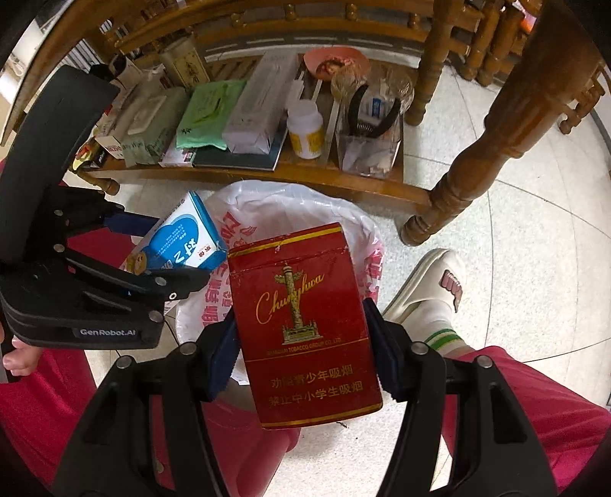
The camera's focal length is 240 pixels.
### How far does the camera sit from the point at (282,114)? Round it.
34 cm

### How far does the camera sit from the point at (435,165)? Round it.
50 cm

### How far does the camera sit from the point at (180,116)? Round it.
36 cm

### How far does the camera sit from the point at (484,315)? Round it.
40 cm

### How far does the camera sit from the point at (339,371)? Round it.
8 cm

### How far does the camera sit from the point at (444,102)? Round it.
56 cm

